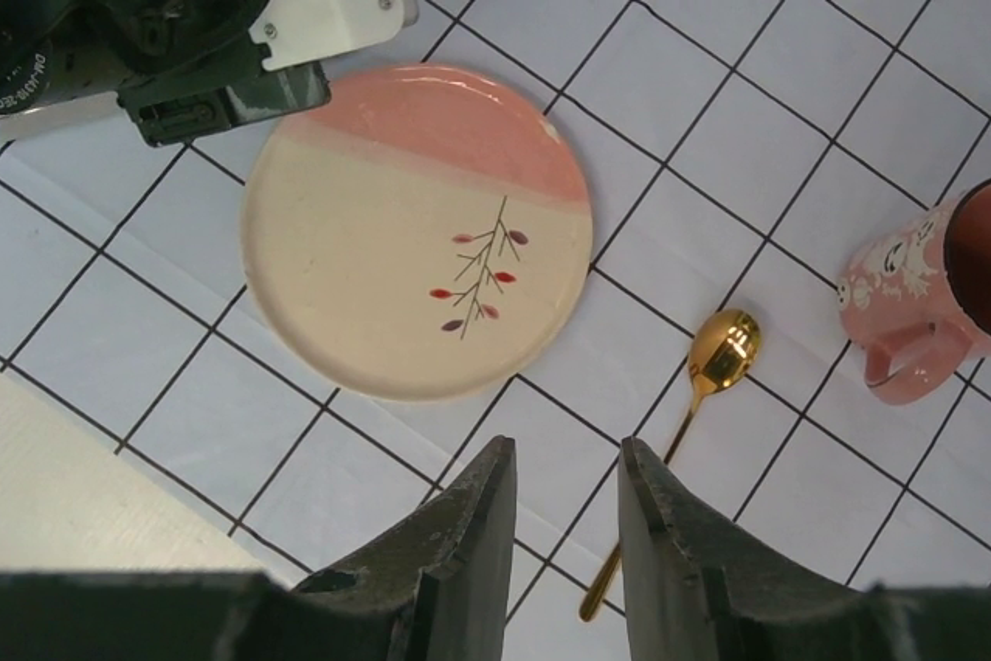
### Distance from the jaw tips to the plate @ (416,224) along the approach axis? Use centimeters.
roughly 24.7 cm

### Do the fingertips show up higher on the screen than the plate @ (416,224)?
no

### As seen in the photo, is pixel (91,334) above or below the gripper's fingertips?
above

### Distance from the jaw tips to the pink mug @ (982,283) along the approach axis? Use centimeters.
roughly 20.2 cm

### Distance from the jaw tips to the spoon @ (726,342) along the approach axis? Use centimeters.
roughly 18.5 cm

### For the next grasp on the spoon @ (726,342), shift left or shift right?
right

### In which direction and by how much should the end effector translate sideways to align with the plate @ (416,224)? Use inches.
left: 3.7 in

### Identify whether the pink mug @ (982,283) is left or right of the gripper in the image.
right

